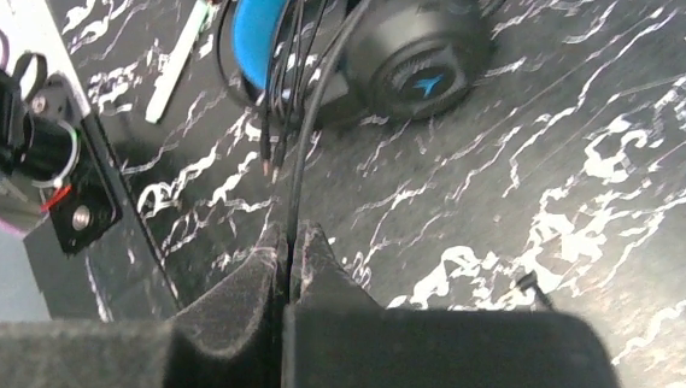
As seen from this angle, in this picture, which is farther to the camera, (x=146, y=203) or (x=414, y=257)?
(x=146, y=203)

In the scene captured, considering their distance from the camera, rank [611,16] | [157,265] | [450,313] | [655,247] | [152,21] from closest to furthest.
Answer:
[450,313]
[655,247]
[611,16]
[157,265]
[152,21]

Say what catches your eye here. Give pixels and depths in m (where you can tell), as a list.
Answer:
- blue headband (406, 58): 0.310 m
- thin black cable (299, 165)

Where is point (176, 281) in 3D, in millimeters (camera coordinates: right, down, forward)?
(-140, 73, 435)

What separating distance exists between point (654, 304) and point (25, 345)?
355 mm

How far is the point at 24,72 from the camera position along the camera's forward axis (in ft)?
1.718

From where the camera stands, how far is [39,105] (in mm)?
534

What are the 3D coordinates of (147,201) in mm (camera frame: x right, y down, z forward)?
(-176, 7, 464)

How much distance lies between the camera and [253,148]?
43.7 cm

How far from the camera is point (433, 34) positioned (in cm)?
30.5

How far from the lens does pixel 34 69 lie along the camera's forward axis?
0.548m

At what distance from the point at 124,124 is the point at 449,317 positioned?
1.689 ft

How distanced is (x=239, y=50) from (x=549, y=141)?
0.240 m

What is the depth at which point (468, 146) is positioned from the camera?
376mm

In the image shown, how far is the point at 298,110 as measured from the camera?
1.189ft

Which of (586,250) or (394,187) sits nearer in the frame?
(586,250)

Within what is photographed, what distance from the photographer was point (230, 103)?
1.500ft

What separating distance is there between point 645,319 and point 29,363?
0.353m
